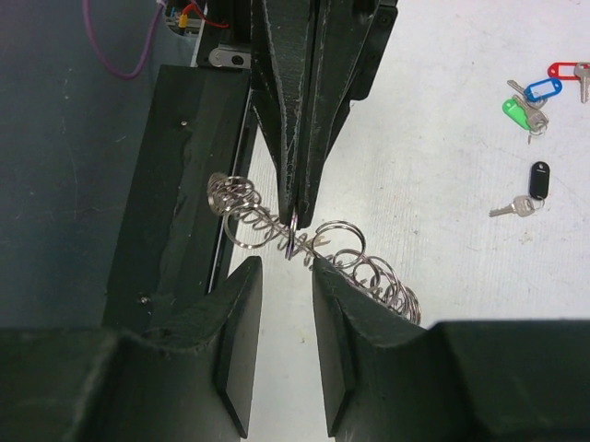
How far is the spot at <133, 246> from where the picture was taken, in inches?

About 18.8 in.

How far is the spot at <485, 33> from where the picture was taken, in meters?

About 0.481 m.

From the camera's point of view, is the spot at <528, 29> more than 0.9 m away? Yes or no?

No.

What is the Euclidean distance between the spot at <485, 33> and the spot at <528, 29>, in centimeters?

About 5.5 cm.

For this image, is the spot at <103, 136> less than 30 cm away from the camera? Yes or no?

No.

